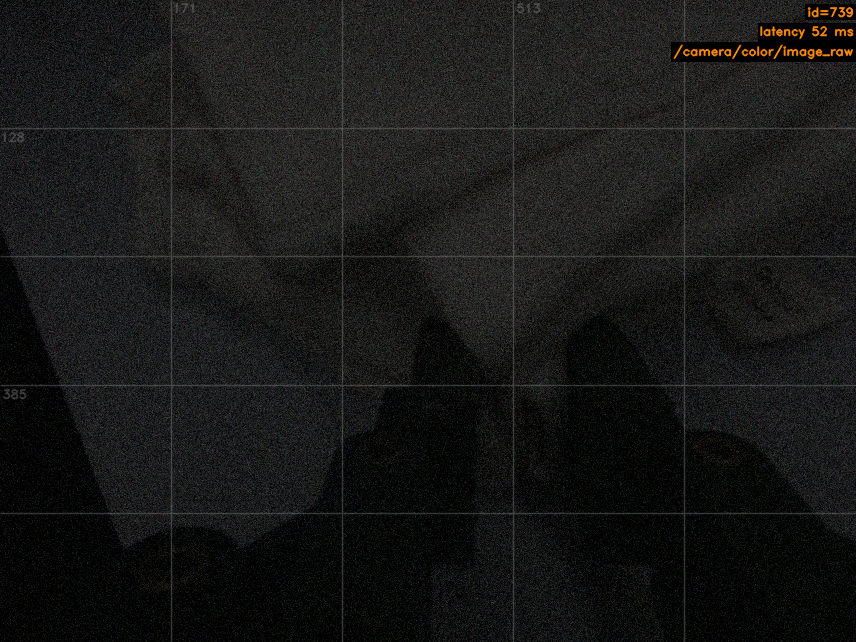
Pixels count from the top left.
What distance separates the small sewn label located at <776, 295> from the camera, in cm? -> It's roughly 9.7 centimeters from the lens.
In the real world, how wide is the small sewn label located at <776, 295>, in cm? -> 1.8 centimeters or so.
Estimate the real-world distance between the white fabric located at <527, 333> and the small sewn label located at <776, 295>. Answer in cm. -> Roughly 4.4 centimeters.
